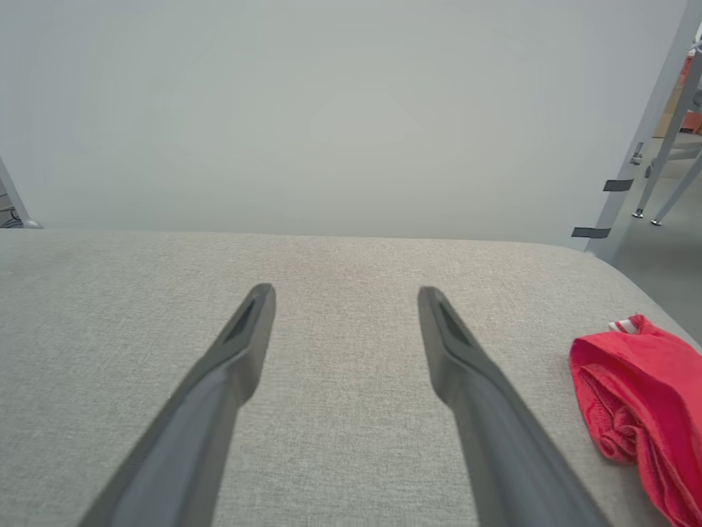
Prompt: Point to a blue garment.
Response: There isn't a blue garment in this view.

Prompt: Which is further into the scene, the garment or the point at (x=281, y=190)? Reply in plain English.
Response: In terms of distance to the camera, between the garment and the point at (x=281, y=190) the larger belongs to the point at (x=281, y=190).

